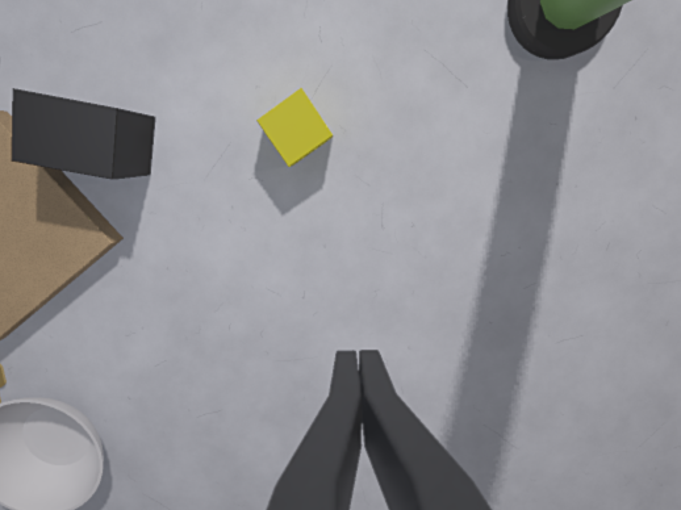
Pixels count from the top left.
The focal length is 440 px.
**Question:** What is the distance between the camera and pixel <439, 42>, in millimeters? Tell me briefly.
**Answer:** The range from the camera to pixel <439, 42> is 380 mm.

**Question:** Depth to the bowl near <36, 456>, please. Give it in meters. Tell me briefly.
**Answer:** From the viewpoint of this photo, the bowl near <36, 456> is 0.454 m away.

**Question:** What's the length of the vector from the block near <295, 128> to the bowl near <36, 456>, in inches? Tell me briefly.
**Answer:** The block near <295, 128> and the bowl near <36, 456> are 17.1 in apart.

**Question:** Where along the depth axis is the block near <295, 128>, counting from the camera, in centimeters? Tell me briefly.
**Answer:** The block near <295, 128> appears at a camera distance of 34.9 cm.

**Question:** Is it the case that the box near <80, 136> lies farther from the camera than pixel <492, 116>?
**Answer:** nope

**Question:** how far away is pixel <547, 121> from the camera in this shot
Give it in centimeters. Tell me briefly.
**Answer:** In camera coordinates, pixel <547, 121> has a depth of 39.7 cm.

